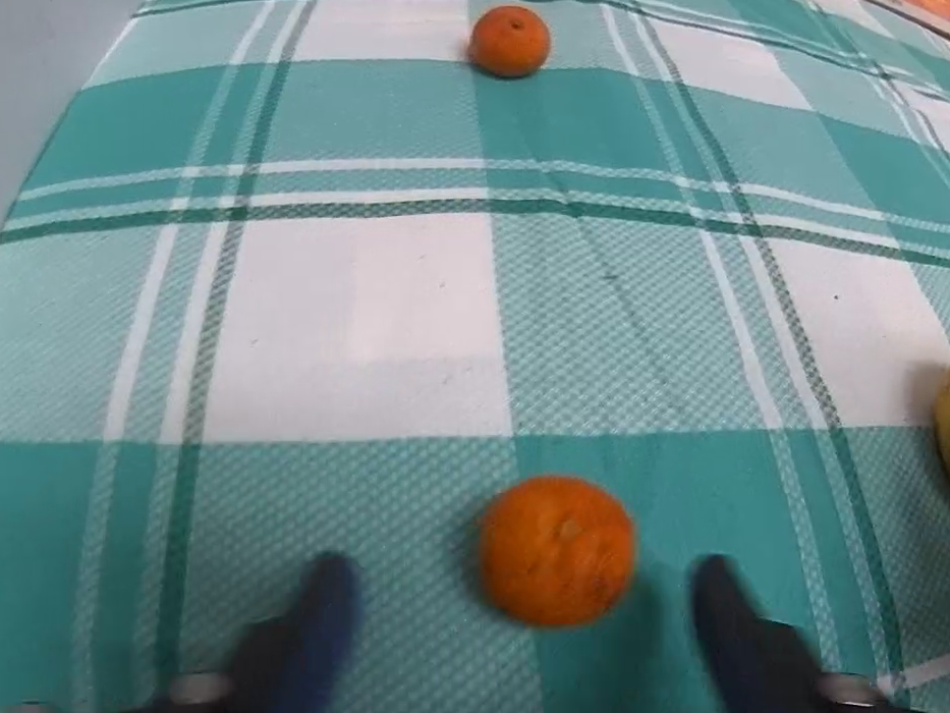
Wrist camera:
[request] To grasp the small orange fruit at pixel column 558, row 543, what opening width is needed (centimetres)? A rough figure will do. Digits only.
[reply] 3
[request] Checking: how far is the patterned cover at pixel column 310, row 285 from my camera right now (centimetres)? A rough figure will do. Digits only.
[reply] 17
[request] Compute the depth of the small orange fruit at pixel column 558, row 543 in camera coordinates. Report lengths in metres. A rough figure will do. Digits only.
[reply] 0.11
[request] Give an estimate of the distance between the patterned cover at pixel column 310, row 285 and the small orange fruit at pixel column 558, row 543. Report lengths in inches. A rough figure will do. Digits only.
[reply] 4
